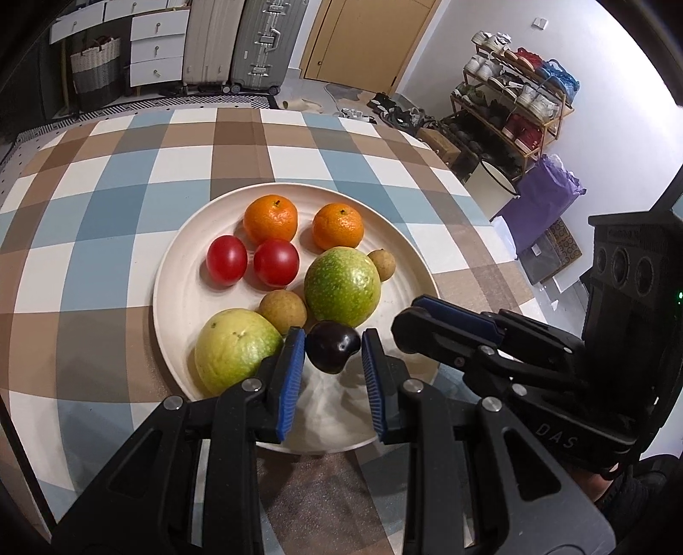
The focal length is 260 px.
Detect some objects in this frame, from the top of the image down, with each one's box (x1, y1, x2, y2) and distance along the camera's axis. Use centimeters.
purple bag: [498, 155, 586, 254]; 89.8 cm
white trash bin: [464, 160, 519, 221]; 102.6 cm
white round plate: [153, 183, 438, 454]; 14.3 cm
red cherry tomato: [206, 235, 248, 287]; 15.3 cm
red cherry tomato: [254, 239, 299, 287]; 16.1 cm
green guava: [304, 246, 381, 327]; 14.4 cm
green guava: [195, 308, 282, 395]; 10.5 cm

